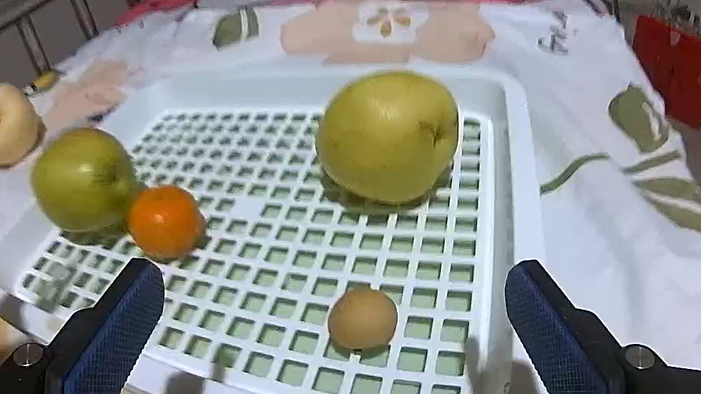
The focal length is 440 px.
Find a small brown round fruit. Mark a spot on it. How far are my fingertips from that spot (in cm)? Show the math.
Where the fingertips would meet: pixel (333, 260), depth ≈ 12.9 cm
Small brown round fruit: pixel (363, 319), depth ≈ 15.7 cm
Forward = object depth - fingertip depth = 15.7 - 12.9 = 2.8 cm
Right of the fingertips ≈ 1.2 cm
Down from the fingertips ≈ 3.2 cm
Straight-line distance = √(forward² + right² + down²) = √(2.8² + 1.2² + 3.2²) = 4.4 cm
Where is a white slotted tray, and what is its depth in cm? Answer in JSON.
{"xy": [239, 351], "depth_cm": 17.4}
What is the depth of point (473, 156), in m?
0.257
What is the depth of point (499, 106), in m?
0.274
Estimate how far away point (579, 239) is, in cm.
19.9
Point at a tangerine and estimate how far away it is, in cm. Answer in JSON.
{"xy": [164, 219], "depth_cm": 21.5}
